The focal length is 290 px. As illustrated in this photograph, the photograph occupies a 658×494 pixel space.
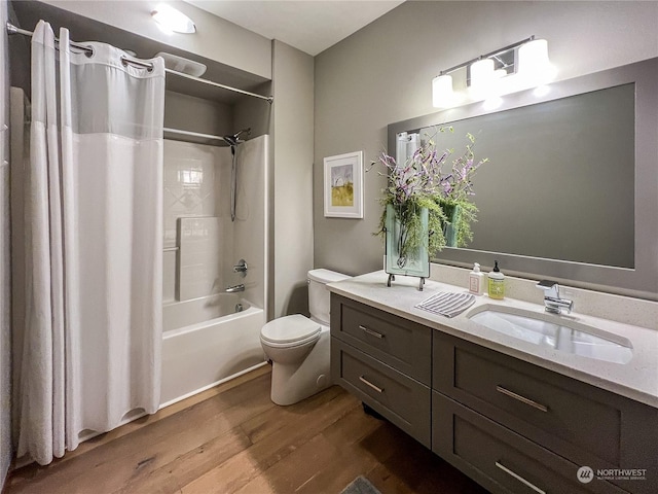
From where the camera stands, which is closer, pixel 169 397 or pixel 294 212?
pixel 169 397

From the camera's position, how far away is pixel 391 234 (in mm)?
1516

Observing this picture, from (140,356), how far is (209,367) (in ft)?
1.60

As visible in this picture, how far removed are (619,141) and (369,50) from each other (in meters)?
1.55

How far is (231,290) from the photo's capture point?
8.40 feet

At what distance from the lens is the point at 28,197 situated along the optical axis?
139cm

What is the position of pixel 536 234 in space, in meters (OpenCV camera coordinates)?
(0.95, -0.06, 1.33)

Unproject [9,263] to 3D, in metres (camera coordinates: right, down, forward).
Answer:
(-1.53, 0.08, 1.38)

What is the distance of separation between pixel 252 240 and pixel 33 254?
1374mm

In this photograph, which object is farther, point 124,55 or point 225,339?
point 225,339

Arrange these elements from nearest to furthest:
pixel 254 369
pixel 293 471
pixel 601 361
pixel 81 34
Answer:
1. pixel 601 361
2. pixel 293 471
3. pixel 81 34
4. pixel 254 369

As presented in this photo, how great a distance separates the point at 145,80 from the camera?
1.65 m

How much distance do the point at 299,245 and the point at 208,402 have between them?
4.30ft

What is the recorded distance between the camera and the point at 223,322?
2107 mm

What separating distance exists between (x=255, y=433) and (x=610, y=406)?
1592mm

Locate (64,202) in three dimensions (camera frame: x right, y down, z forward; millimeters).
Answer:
(-1271, -215, 1388)

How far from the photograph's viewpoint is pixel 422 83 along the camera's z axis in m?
1.72

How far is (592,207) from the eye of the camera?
118 centimetres

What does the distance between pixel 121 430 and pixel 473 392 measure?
1.91 m

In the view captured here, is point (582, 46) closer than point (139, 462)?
Yes

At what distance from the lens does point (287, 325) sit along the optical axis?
1973mm

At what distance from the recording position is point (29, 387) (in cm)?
138

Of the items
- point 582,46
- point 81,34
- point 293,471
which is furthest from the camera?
point 81,34
